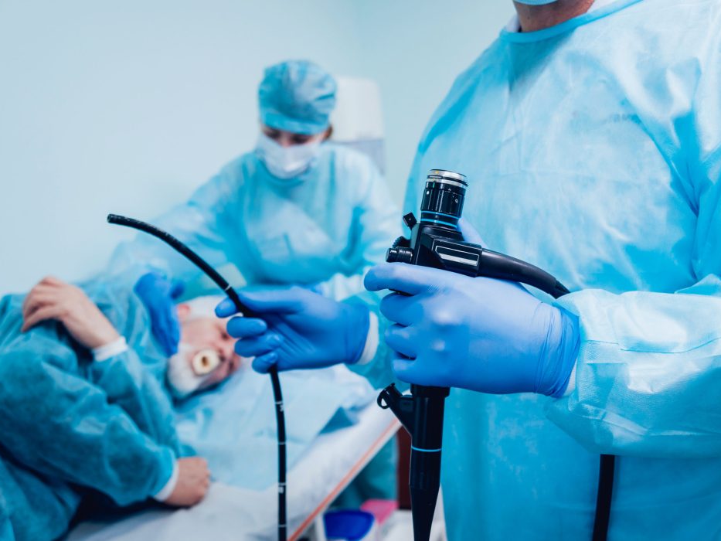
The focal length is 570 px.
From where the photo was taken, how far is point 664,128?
67cm

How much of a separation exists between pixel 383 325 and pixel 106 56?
1340 mm

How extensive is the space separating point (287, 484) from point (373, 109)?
186 cm

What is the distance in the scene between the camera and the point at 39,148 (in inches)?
60.2

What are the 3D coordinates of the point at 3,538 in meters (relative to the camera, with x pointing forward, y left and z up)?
(0.96, 0.60, -0.45)

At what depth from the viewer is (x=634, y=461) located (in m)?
0.71

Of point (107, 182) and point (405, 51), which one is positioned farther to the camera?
point (405, 51)

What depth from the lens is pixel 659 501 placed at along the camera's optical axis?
699 millimetres

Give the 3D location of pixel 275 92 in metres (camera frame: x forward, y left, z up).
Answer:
(1.84, 0.27, 0.57)

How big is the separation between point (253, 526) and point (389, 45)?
253cm

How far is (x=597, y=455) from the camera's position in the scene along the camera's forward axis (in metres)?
0.73

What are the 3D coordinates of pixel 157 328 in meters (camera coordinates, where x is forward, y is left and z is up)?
(1.53, 0.54, -0.16)

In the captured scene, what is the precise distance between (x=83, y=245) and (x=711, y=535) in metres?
1.65

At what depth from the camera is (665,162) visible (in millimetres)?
674

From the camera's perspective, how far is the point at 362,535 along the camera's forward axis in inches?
61.6

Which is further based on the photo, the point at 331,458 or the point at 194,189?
the point at 194,189

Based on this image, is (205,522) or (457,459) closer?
(457,459)

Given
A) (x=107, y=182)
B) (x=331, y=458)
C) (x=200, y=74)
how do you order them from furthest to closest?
1. (x=200, y=74)
2. (x=107, y=182)
3. (x=331, y=458)

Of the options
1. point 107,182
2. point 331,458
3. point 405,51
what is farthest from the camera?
point 405,51

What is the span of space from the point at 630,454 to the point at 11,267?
1.49 m

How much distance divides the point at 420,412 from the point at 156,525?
77cm

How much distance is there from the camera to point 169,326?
5.03 ft

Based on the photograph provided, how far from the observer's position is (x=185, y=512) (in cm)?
118
